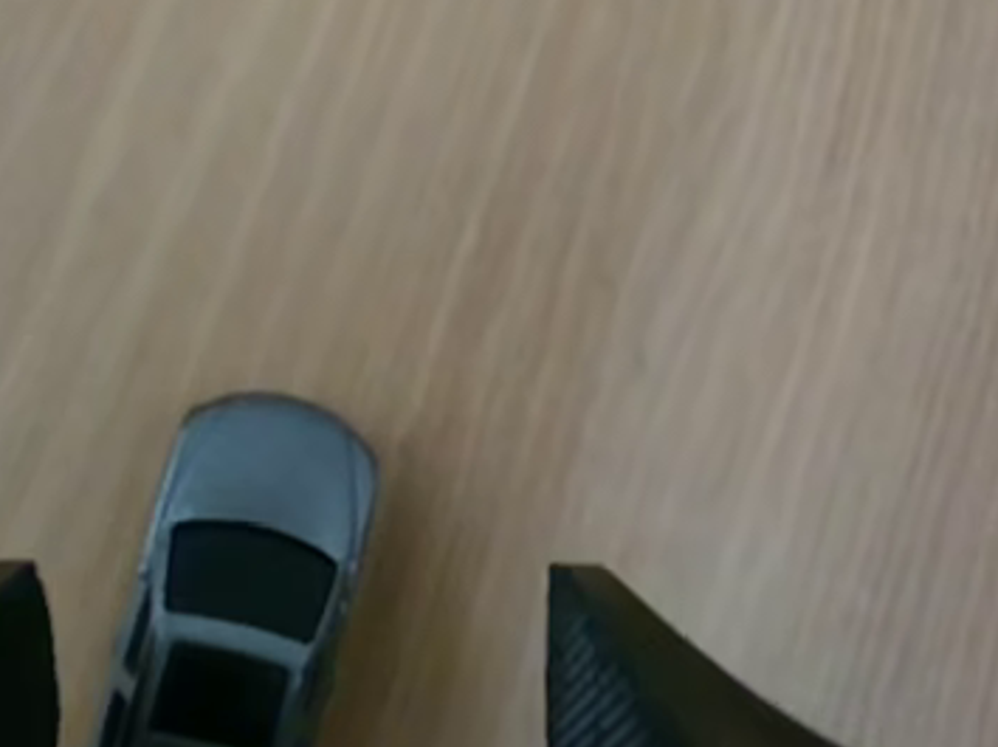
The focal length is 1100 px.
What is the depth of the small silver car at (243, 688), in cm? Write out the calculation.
Physical span: about 2.4 cm
Opposite edges: (118, 657), (324, 708)
Apparent span = sqrt((324 - 118)^2 + (708 - 657)^2) = 212 px
Depth = focal length * physical span / apparent span = 1100 * 2.4 / 212 = 12.5 cm
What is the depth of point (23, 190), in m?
0.15
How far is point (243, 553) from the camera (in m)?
0.13
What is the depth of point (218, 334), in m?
0.15
